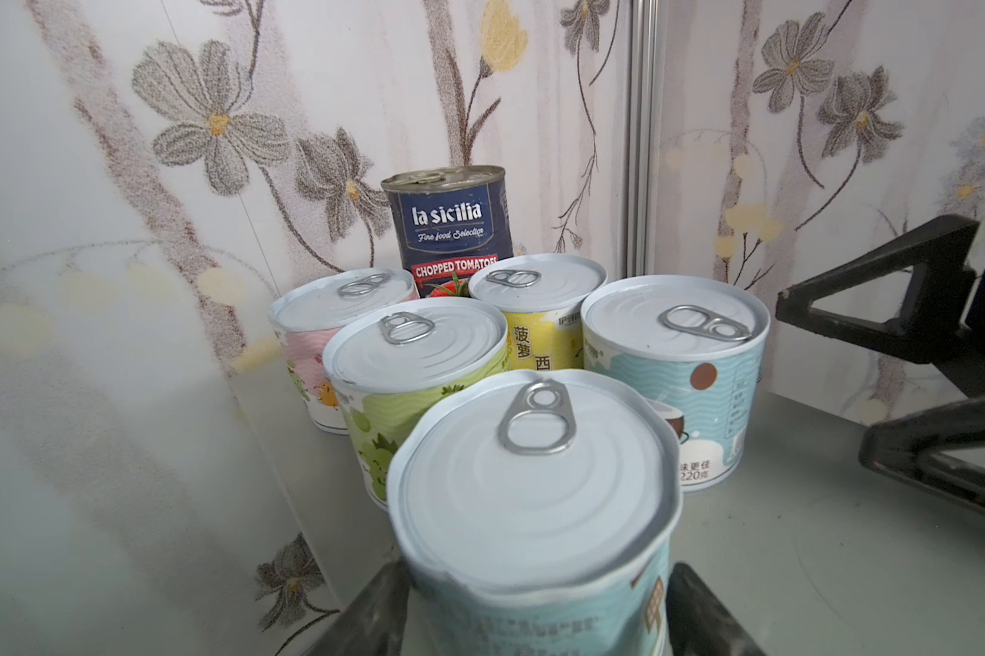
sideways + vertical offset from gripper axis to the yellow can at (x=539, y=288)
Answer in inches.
Right: 0.2 in, up: 0.8 in.
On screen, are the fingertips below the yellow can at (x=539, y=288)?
Yep.
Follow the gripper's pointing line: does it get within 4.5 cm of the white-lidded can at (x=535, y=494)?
Yep.
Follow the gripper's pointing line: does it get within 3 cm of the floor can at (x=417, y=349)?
Nope.
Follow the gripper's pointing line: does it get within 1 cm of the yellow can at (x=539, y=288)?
Nope.
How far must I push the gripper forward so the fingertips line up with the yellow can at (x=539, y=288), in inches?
5.4 in.
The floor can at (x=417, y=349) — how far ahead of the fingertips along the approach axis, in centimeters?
8.2 cm.
